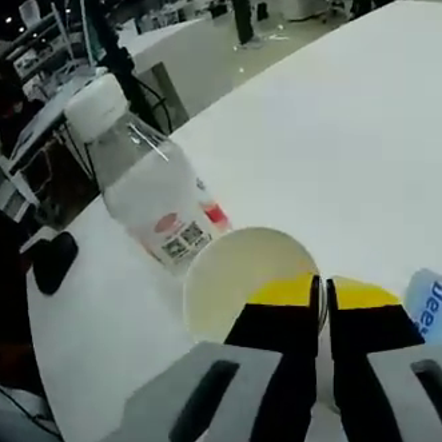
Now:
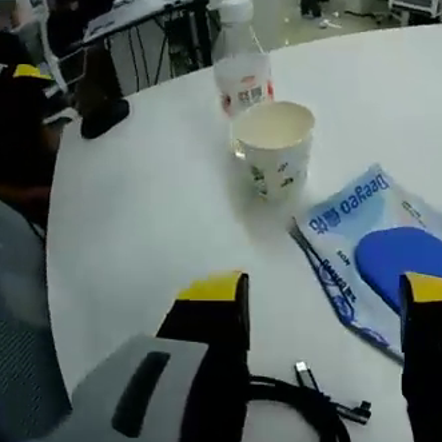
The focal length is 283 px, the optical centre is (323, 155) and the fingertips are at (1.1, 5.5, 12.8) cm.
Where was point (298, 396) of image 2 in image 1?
out of view
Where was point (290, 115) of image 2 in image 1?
[266, 246]
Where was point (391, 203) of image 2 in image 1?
out of view
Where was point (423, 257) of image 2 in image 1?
out of view
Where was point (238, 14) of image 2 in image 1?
[90, 122]
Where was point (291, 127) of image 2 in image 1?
[276, 262]
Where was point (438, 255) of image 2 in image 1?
out of view
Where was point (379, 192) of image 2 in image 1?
out of view
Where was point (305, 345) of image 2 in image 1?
out of view
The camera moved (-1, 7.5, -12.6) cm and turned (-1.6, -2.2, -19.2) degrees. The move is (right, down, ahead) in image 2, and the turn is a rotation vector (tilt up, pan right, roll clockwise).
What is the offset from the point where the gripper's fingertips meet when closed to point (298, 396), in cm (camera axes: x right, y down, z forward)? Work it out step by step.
In image 1: out of view, so can't triangulate
Depth ≈ 13.1 cm
Right of the camera ≈ -1.6 cm
Down from the camera ≈ 15.4 cm
Offset = (right, down, depth) - fingertips = (-1.6, 15.4, 13.1) - (1.1, 5.5, 12.8) = (-2.7, 9.9, 0.3) cm
Would closing now pinch that exact spot? no
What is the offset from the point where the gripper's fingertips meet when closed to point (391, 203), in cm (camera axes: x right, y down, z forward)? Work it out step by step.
In image 1: out of view, so can't triangulate
Depth ≈ 26.4 cm
Right of the camera ≈ 6.6 cm
Down from the camera ≈ 4.7 cm
Offset = (right, down, depth) - fingertips = (6.6, 4.7, 26.4) - (1.1, 5.5, 12.8) = (5.5, -0.8, 13.6) cm
Would closing now pinch that exact spot? no
